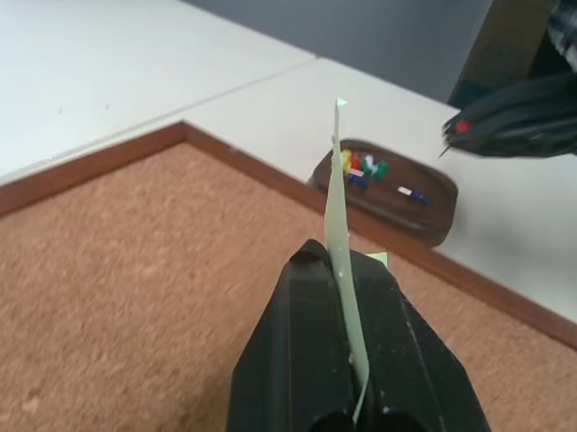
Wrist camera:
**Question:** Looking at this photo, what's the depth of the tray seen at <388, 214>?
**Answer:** I'd estimate 27.7 cm.

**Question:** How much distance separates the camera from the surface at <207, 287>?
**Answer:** About 19.2 cm from the camera.

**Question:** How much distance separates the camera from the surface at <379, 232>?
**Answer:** Somewhere near 25.4 cm.

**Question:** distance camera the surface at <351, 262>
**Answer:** 8.0 cm.

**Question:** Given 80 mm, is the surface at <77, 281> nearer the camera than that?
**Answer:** no

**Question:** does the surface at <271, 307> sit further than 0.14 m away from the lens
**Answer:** no

